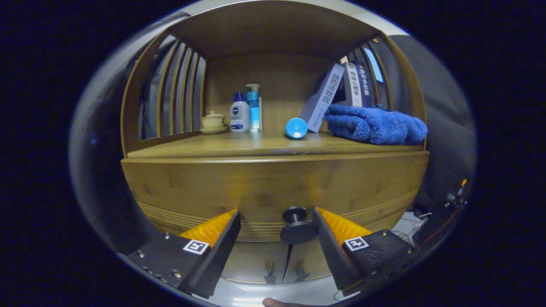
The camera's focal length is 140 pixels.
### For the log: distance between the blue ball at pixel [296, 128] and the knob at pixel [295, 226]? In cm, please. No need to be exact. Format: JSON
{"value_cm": 15}

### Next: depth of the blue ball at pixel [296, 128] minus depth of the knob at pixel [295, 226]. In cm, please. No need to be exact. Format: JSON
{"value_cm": 9}

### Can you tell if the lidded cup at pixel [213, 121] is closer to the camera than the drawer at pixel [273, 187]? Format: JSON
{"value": false}

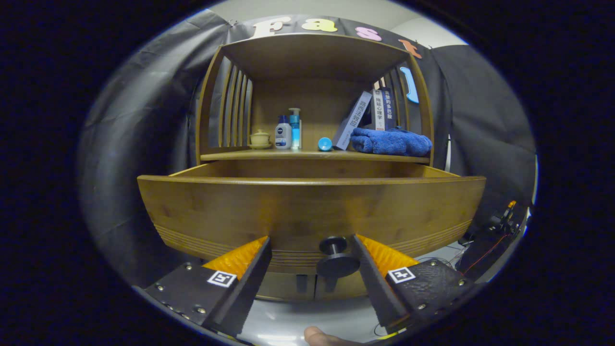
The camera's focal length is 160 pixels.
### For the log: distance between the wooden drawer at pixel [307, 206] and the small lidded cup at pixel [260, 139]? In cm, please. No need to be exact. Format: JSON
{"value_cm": 46}

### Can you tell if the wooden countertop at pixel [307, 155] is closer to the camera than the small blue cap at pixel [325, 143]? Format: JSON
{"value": true}

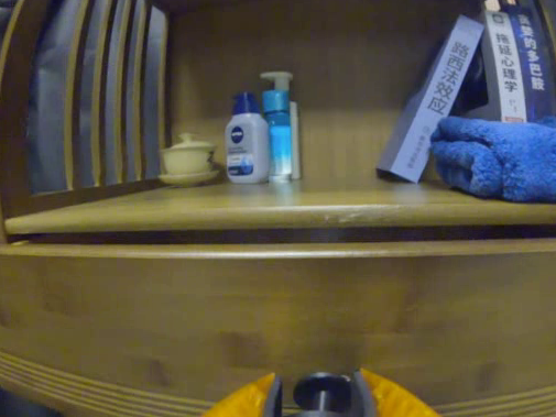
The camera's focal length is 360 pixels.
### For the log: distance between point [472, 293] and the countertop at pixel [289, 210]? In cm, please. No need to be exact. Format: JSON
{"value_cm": 10}

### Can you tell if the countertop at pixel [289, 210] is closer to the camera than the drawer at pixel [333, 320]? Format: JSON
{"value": false}

